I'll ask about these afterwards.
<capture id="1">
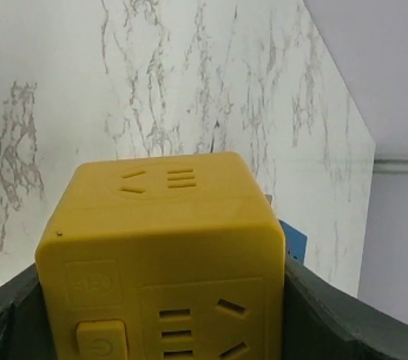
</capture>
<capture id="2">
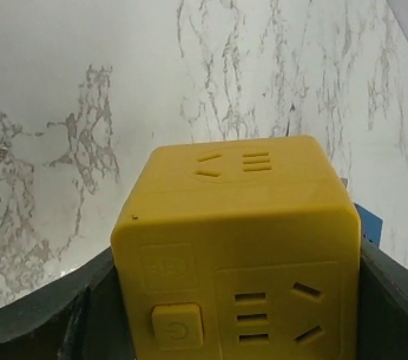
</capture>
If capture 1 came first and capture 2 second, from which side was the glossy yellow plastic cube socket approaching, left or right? left
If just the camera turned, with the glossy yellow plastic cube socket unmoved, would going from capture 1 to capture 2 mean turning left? yes
